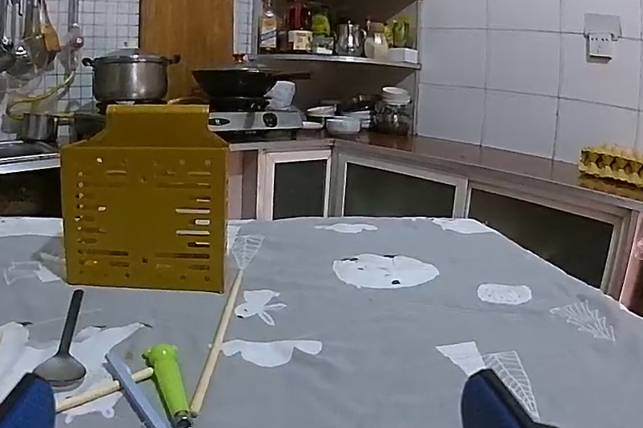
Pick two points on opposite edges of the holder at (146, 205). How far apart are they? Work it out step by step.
Real span: about 15.2 cm
Opposite edges: (62, 195), (228, 198)
Span in pixels = sqrt((228 - 62)^2 + (198 - 195)^2) = 166 px
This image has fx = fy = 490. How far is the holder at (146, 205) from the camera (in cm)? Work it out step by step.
Depth = focal length * real span / span in pixels = 490 * 15.2 / 166 = 44.9 cm
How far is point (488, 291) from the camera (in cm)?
44.9
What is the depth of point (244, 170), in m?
1.60
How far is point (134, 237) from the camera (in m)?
0.43
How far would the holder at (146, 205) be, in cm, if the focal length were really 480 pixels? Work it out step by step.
Depth = focal length * real span / span in pixels = 480 * 15.2 / 166 = 44.0 cm
